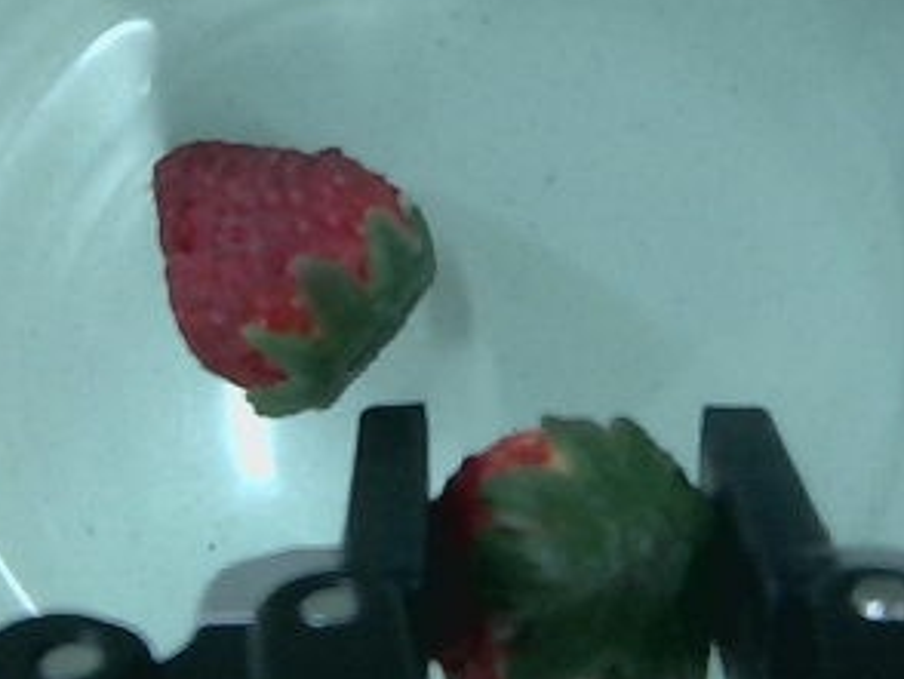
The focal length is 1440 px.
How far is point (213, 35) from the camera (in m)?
0.176
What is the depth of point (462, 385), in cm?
19.5
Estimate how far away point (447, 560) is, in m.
0.140
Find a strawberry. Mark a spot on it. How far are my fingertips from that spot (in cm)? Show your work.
Where the fingertips would meet: pixel (570, 491), depth ≈ 15.9 cm
Strawberry: pixel (296, 253), depth ≈ 15.9 cm
Ahead = object depth - fingertip depth = 15.9 - 15.9 = 0.0 cm
Right of the fingertips ≈ -3.0 cm
Down from the fingertips ≈ -2.6 cm
Distance = √(ahead² + right² + down²) = √(0.0² + (-3.0)² + (-2.6)²) = 4.0 cm
